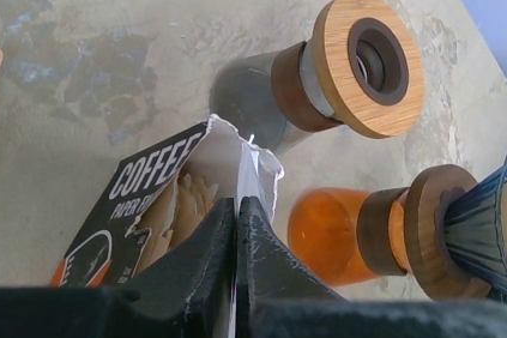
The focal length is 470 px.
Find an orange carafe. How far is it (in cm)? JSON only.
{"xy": [342, 227], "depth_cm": 37.3}
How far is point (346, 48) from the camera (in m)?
0.292
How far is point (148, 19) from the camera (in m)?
0.376
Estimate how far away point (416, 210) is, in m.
0.306
